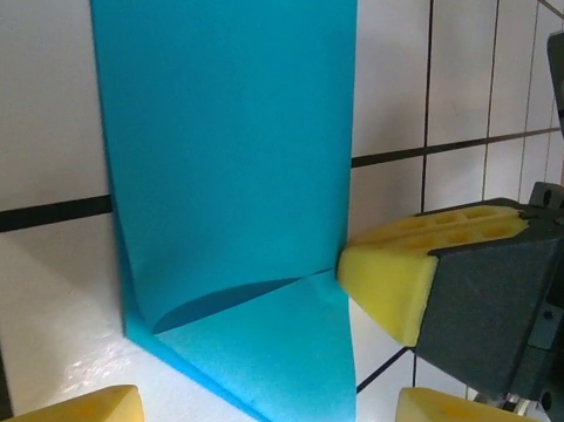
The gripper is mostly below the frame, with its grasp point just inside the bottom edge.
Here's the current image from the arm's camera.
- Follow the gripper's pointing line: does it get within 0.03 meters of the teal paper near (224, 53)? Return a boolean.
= False
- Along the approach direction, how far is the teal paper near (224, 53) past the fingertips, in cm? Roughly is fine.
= 6
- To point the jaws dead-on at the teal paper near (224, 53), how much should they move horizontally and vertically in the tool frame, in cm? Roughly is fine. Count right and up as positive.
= (-1, 6)
